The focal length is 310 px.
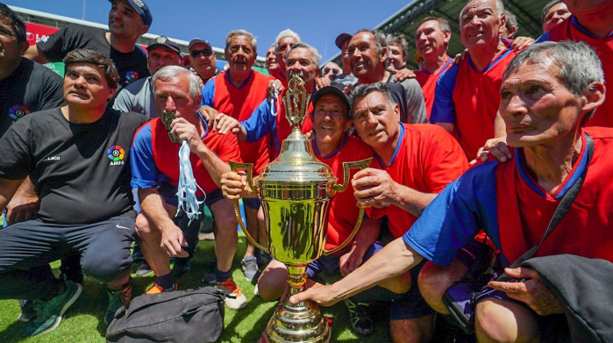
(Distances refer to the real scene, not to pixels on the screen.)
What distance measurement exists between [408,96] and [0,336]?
4.05 metres

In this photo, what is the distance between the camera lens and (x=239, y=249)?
4.49 meters

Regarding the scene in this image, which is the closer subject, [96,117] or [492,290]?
[492,290]

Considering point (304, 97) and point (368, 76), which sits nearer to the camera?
point (304, 97)

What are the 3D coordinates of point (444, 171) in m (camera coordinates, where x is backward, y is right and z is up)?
(-2.31, 1.02, 0.00)

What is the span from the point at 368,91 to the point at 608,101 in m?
1.52

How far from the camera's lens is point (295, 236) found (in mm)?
1803

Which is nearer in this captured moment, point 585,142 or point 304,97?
point 585,142

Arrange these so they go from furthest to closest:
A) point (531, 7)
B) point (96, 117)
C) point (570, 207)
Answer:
point (531, 7) > point (96, 117) > point (570, 207)

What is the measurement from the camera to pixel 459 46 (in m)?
20.1

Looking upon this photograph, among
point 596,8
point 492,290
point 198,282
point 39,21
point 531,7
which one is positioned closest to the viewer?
point 492,290

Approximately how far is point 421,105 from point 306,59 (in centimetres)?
139

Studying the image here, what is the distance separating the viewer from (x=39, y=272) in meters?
2.77

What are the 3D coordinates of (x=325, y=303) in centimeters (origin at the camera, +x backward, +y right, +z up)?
(-182, 11, -77)

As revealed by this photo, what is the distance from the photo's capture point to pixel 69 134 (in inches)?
111

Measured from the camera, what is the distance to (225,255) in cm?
307

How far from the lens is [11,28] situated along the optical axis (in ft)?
10.2

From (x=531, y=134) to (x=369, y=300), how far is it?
5.42 feet

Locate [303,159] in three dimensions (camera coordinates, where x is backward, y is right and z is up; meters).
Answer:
(-1.82, -0.01, 0.07)

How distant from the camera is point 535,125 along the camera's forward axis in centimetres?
137

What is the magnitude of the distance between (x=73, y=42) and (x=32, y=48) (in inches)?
20.5

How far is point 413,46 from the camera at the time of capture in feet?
69.5

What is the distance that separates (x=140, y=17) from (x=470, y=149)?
4.36 meters
